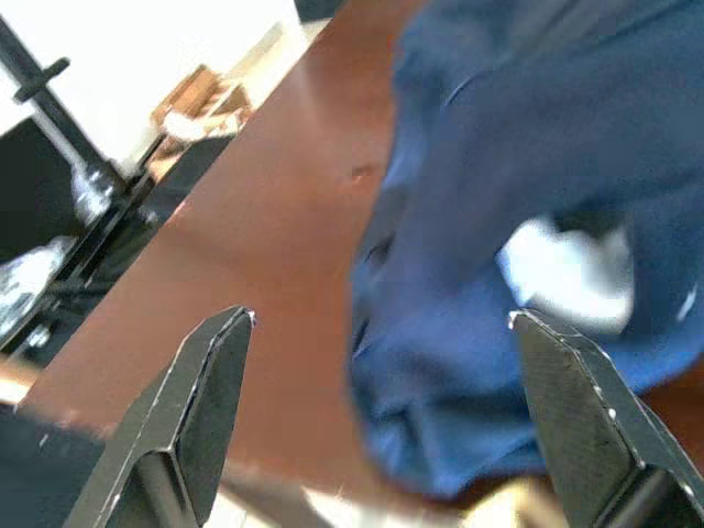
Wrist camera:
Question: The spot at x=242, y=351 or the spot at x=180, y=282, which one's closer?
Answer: the spot at x=242, y=351

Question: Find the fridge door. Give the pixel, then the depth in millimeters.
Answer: I'd need a view that shows the fridge door, and this one doesn't.

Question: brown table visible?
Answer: yep

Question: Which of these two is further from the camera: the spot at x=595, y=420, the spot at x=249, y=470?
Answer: the spot at x=249, y=470

